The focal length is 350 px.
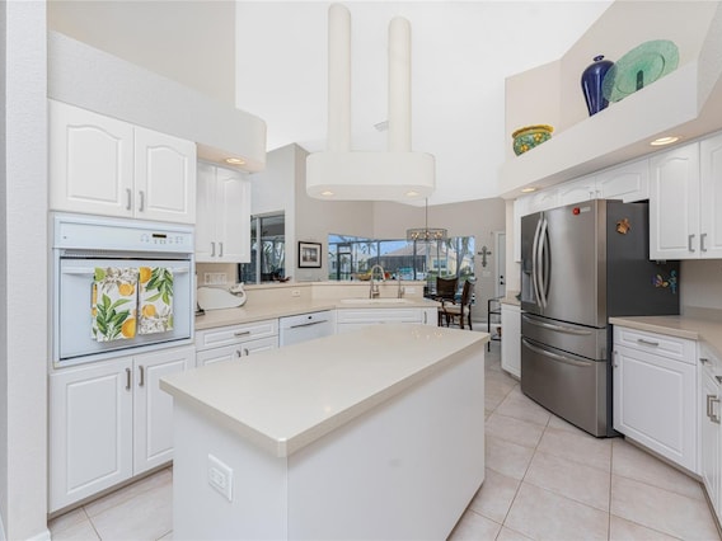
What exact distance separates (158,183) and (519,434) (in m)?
3.02

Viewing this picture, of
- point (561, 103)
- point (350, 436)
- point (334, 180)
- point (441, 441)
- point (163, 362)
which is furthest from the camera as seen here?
point (561, 103)

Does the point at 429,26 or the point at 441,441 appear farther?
the point at 429,26

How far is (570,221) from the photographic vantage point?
8.80 feet

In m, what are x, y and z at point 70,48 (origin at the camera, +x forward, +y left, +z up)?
(1.71, 1.43, 1.09)

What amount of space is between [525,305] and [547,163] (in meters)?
1.31

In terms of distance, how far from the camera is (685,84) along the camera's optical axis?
1.97m

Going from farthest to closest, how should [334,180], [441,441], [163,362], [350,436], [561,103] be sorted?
1. [561,103]
2. [334,180]
3. [163,362]
4. [441,441]
5. [350,436]

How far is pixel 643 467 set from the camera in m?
2.16

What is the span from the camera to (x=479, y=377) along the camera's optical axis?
6.21 ft

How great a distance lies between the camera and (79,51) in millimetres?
1741

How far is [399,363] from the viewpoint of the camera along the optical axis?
1.35 metres

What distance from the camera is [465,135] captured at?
559 centimetres

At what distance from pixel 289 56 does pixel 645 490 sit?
4.73 m

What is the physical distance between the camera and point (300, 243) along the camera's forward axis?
724cm

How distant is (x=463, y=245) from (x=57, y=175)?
8142mm

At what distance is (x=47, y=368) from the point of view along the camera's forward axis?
1.62 meters

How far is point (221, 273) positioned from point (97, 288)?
1452 millimetres

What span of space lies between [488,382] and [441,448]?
257 cm

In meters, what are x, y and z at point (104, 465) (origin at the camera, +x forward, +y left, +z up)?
(1.82, 1.35, -1.03)

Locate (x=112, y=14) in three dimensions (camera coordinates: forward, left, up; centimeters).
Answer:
(247, 177, 182)

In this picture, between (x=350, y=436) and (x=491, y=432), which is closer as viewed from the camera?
(x=350, y=436)
